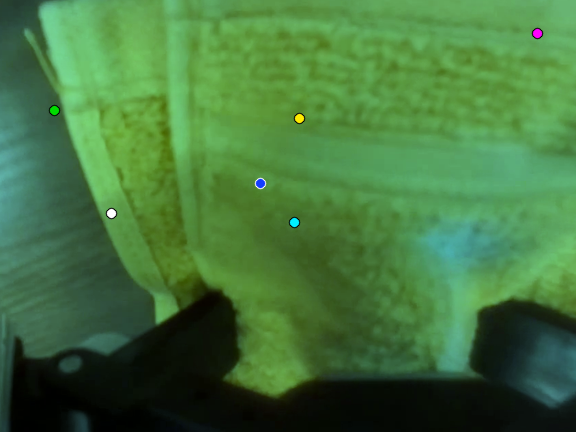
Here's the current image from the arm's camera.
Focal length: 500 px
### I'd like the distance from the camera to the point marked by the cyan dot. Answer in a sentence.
The range from the camera to the point marked by the cyan dot is 11.7 cm.

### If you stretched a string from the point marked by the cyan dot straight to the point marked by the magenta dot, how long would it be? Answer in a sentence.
Going straight from the point marked by the cyan dot to the point marked by the magenta dot covers 6.4 cm.

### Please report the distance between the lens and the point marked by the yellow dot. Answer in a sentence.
Along the camera's viewing axis, the point marked by the yellow dot is 11.1 cm out.

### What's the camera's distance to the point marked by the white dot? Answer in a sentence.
From where the picture was taken, the point marked by the white dot is about 11.9 cm away.

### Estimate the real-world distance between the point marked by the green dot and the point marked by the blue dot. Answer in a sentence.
The vector from the point marked by the green dot to the point marked by the blue dot has a length of 4.9 cm.

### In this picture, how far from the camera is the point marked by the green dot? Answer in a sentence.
The estimated depth of the point marked by the green dot from the camera is 10.8 cm.

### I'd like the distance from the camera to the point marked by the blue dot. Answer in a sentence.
Seen from the camera, the point marked by the blue dot lies at a depth of 11.5 cm.

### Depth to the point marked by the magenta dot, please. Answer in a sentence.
From the lens, the point marked by the magenta dot is about 10.7 cm away.

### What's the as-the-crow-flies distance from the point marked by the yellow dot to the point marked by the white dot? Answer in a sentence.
Between the point marked by the yellow dot and the point marked by the white dot, the distance is 5.1 cm.

